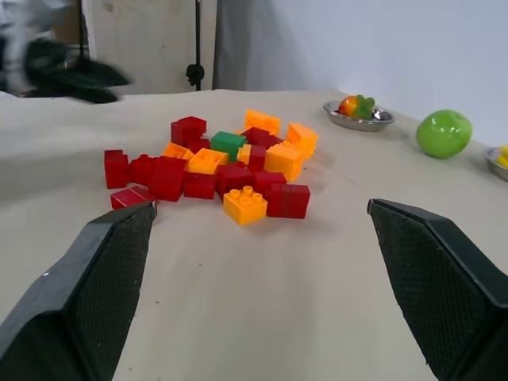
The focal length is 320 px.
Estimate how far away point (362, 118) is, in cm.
63.0
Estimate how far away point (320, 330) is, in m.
0.205
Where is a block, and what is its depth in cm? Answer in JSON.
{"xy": [228, 144], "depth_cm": 39.4}
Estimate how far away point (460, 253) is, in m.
0.066
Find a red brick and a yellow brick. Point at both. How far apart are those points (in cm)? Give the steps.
Red brick: pixel (287, 201), depth ≈ 31.2 cm
Yellow brick: pixel (244, 205), depth ≈ 29.7 cm
Gap in the image plane ≈ 4.3 cm
Depth gap = 31.2 − 29.7 = 1.5 cm
Distance = √(gap in the image plane² + depth gap²) = √(4.3² + 1.5²) = 4.6 cm
